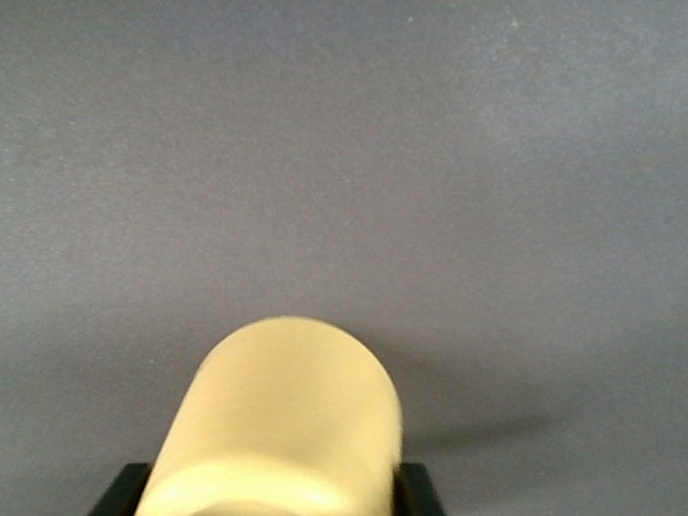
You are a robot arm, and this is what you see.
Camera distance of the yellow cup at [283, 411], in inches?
5.2in
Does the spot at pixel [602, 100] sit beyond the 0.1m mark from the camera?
yes
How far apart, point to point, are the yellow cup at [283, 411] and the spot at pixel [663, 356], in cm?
13.0cm
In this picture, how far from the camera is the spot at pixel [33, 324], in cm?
18.0cm
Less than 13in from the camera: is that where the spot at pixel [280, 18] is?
yes
